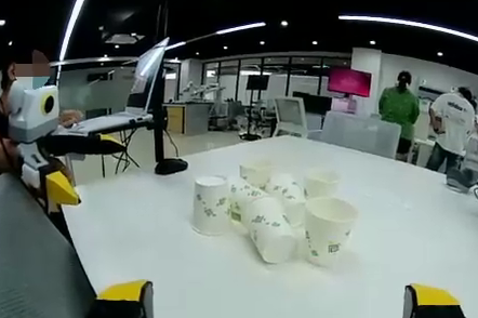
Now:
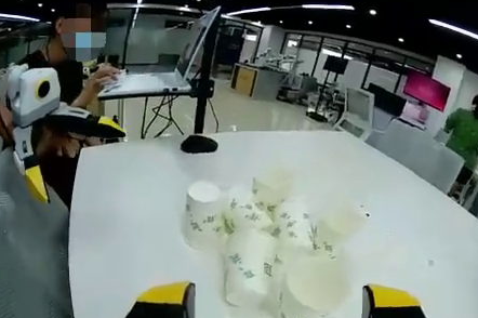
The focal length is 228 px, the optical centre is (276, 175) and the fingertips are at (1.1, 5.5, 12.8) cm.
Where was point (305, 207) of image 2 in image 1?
[291, 176]
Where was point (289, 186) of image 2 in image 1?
[268, 169]
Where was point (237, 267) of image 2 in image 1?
[263, 224]
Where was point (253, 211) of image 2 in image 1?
[252, 189]
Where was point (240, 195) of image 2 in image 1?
[236, 181]
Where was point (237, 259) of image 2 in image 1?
[260, 218]
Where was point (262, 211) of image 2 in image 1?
[258, 189]
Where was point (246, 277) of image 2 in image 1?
[274, 227]
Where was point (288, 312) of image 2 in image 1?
[318, 245]
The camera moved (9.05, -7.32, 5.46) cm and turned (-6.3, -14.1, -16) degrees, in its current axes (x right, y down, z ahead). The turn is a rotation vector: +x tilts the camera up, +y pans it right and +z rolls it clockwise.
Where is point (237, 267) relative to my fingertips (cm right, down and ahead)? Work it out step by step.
Match in image 1: (263, 224)
Lens distortion: small
Corrected for the turn = (263, 224) rotated by (6.3, 14.1, 16) degrees = (309, 201)
Disparity in x = 309 − 237 = 72 px
Pixels from centre = 309 − 276 = 33 px
Depth = (focal length × move right − pixels from centre × move ahead) / disparity = (228 × 9.05 − 33 × 5.46) / 72 = (2063.4 − 180.18) / 72 = 1883.22 / 72 = 26.2 cm
Right of the camera ≈ -4.8 cm
Down from the camera ≈ 11.3 cm
From the fingertips = (right, down, depth) − fingertips = (-4.8, 11.3, 26.2) − (1.1, 5.5, 12.8) = (-5.9, 5.8, 13.4) cm
Would the fingertips close on that exact spot? no
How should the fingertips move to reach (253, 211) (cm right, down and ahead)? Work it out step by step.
Match in image 1: (252, 189)
Lens distortion: small
Corrected for the turn = (252, 189) rotated by (6.3, 14.1, 16) degrees = (308, 165)
Disparity in x = 308 − 253 = 55 px
Pixels from centre = 308 − 276 = 32 px
Depth = (focal length × move right − pixels from centre × move ahead) / disparity = (228 × 9.05 − 32 × 5.46) / 55 = (2063.4 − 174.72) / 55 = 1888.68 / 55 = 34.3 cm
Right of the camera = (x − centre x) × depth / focal length = (253 − 276) × 34.3 / 228 = -3.5 cm
Down from the camera = (y − centre y) × depth / focal length = (211 − 175) × 34.3 / 228 = 5.4 cm
From the fingertips = (right, down, depth) − fingertips = (-3.5, 5.4, 34.3) − (1.1, 5.5, 12.8) = (-4.6, -0.1, 21.5) cm
Would the fingertips close on that exact spot? no
